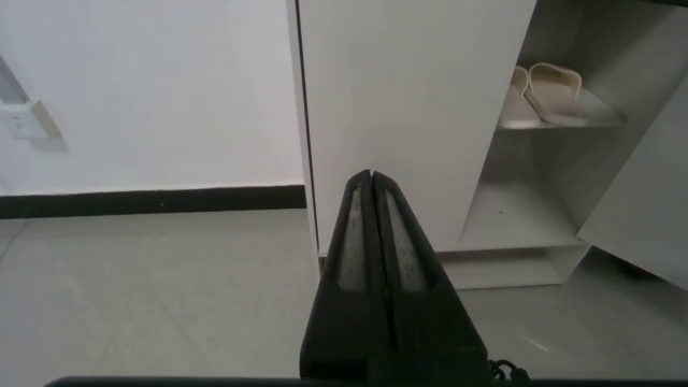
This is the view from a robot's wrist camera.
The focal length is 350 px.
(1) which is nearer, the bottom shelf located at (516, 215) or pixel (36, 170)
Solution: the bottom shelf located at (516, 215)
(2) which is nearer, pixel (515, 98) or pixel (75, 101)
Solution: pixel (515, 98)
(3) which is nearer, pixel (241, 49) or pixel (23, 233)
Solution: pixel (241, 49)
(4) which is nearer, pixel (281, 68) or pixel (456, 20)
Solution: pixel (456, 20)
